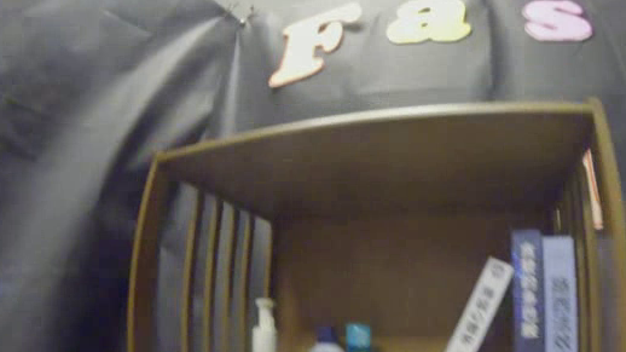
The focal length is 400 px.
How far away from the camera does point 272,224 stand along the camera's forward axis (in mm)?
796

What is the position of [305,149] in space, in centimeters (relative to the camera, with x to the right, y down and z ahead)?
(-1.1, -3.7, 48.4)

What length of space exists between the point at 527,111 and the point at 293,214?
0.503 meters

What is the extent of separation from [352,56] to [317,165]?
0.614m

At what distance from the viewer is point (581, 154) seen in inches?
15.45

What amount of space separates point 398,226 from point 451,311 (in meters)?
0.205

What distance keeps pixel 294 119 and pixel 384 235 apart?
1.465 ft

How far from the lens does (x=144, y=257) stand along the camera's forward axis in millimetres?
485

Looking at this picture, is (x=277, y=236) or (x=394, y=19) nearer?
(x=277, y=236)

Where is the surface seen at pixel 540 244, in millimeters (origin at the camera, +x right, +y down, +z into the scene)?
(262, 84, 397)

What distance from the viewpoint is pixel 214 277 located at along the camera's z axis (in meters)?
0.605

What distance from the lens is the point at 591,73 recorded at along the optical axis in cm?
74.8

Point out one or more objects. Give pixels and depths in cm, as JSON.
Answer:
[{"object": "white pump bottle", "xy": [264, 335], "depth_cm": 61.5}, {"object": "leaning white book", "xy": [465, 339], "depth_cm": 42.5}, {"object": "shelf roof", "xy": [387, 154], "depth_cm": 48.0}]

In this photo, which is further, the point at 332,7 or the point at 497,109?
the point at 332,7

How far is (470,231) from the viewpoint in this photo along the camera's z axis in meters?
0.656

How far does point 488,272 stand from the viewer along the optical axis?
453 mm

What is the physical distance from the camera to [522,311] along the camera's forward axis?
1.226 ft

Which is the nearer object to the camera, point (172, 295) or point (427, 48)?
point (172, 295)
